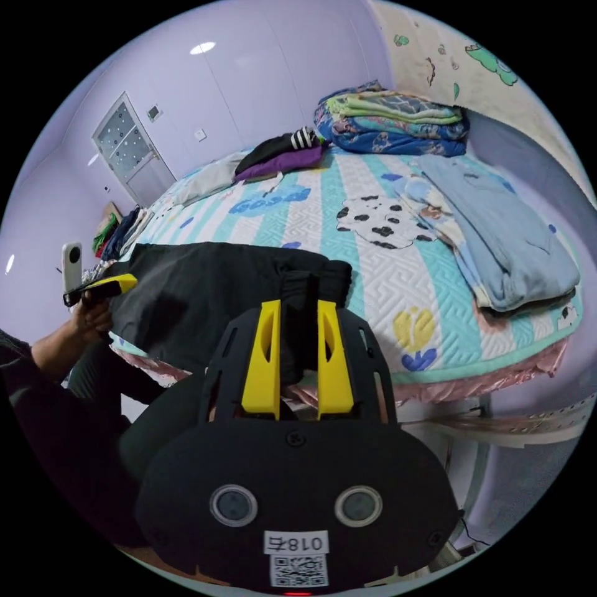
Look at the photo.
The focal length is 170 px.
checking depth order, the point at <206, 196> or the point at <193, 161> nearer the camera?
a: the point at <206, 196>
b: the point at <193, 161>
a
Please determine how far apart the point at <428, 236> and the point at <258, 196> are.
a: 51.2 cm
b: 29.3 cm
a
The point at <258, 196> closer than the point at <369, 293>?
a: Yes
b: No
b
I'm checking: the point at <428, 236> further than 60 cm from the camera?
a: Yes
b: No
b
